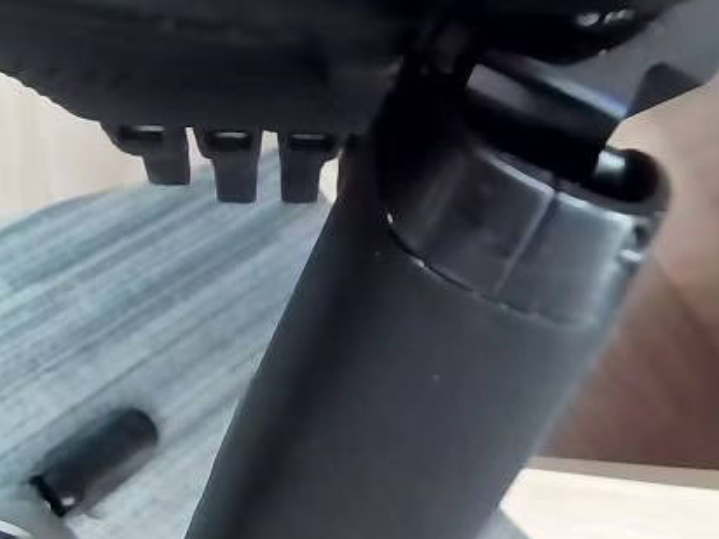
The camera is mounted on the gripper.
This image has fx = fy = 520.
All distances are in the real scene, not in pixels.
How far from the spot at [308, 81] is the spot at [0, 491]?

0.589 m

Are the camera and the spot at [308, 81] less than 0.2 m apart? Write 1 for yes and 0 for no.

1

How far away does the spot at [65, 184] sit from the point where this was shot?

0.480 m

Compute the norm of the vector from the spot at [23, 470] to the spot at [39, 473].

0.024 m

